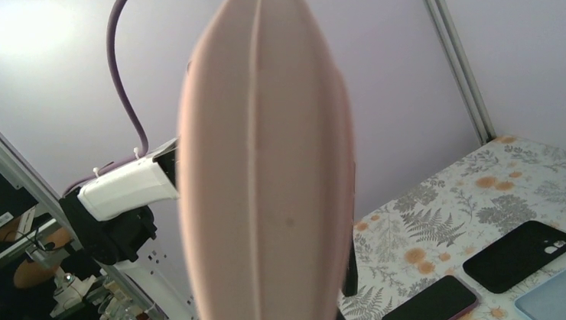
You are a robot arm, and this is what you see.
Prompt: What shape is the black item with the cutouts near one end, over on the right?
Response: It is a flat rectangle with rounded corners.

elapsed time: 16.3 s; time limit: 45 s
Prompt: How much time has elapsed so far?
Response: 16.3 s

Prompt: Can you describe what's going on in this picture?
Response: A smooth pinkish-beige object with a seam down its middle fills the centre of the view, very close to the camera. Behind it, a white and black robotic arm stands to the left in front of a pale wall. To the right, flat items that look like phones or phone cases lie on a surface with a leafy, floral pattern.

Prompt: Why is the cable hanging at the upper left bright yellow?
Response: The cable at the upper left is actually purple, not yellow.

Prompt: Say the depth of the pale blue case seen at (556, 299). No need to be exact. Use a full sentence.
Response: The estimated depth of the pale blue case seen at (556, 299) from the camera is 18 inches.

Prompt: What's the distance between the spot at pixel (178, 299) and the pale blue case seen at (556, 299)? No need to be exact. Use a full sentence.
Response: Measured in 3D, the distance from the spot at pixel (178, 299) to the pale blue case seen at (556, 299) is 22 inches.

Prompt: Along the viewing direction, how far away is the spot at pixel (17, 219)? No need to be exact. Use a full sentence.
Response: The picture puts the spot at pixel (17, 219) at a depth of 33 inches.

